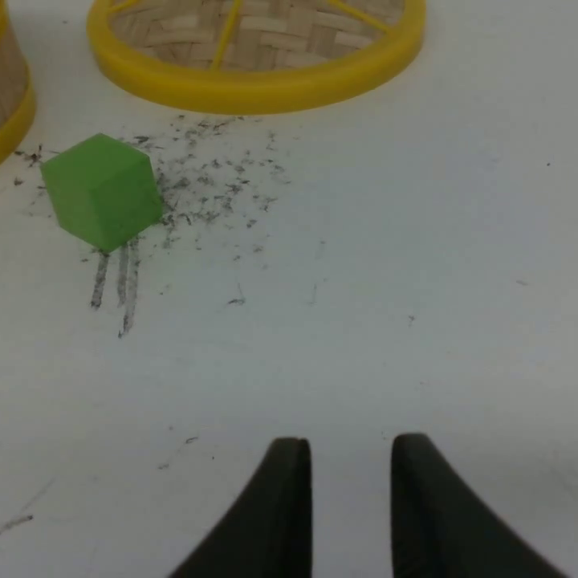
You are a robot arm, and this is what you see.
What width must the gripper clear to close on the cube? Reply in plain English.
Maybe 4.9 cm.
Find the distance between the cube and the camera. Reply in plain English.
It's roughly 30.6 cm from the lens.
